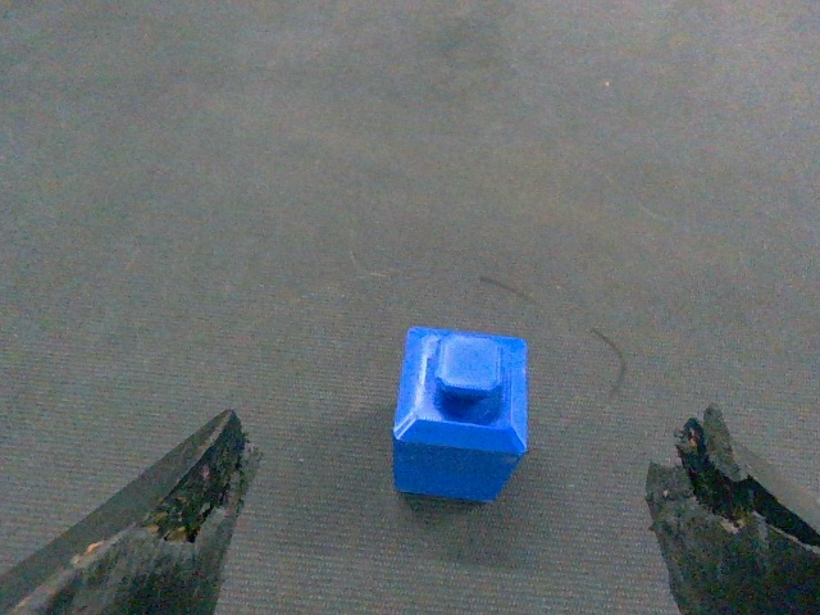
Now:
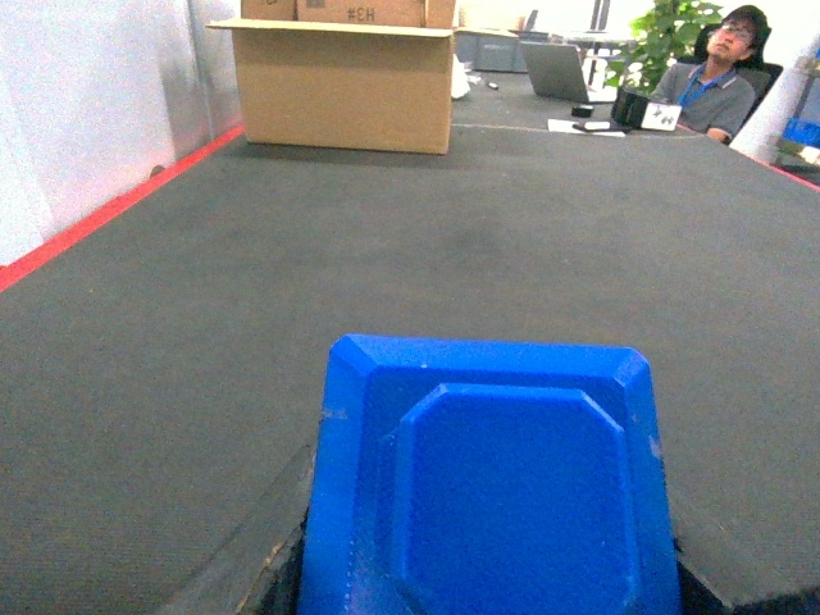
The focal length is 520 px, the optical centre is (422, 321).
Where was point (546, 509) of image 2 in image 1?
moved
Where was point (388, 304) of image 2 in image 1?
[302, 164]
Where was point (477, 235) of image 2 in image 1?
[475, 28]
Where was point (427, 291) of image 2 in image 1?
[370, 140]
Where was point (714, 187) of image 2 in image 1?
out of view
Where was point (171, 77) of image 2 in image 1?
out of view
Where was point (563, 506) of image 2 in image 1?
moved
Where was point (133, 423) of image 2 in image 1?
out of view
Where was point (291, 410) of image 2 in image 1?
[89, 387]
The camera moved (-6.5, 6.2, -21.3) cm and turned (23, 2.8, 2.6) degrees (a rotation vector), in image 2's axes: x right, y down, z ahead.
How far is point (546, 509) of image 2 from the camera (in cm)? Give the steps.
Match in image 1: it moved, so can't triangulate
Depth ~ 6.7 cm
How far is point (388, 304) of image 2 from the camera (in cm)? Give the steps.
Match in image 1: (302, 164)
Lens distortion: small
Without the rotation = (302, 164) rotated by (-23, -2.8, -2.6) degrees = (277, 383)
Shift in x = 277 - 388 = -111 px
Pixels from centre = 277 - 422 = -145 px
Depth = (focal length * move right - pixels from centre * move ahead) / shift = (520 * (-6.5) - (-145) * (-21.3)) / (-111) = (-3380 - 3088.5) / (-111) = -6468.5 / (-111) = 58.3 cm
